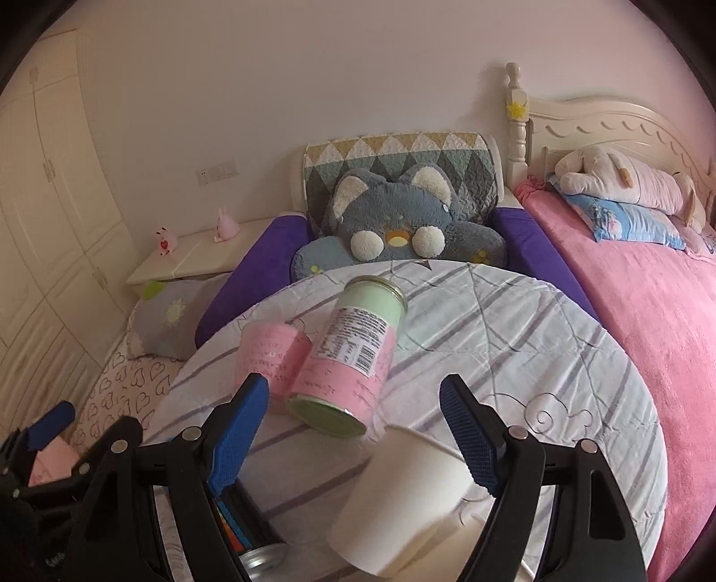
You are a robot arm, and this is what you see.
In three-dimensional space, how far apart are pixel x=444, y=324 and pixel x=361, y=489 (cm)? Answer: 19.2 centimeters
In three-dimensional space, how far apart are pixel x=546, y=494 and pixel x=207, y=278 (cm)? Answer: 120.4 centimeters
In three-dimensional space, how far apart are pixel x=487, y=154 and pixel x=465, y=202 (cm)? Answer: 20.5 centimeters
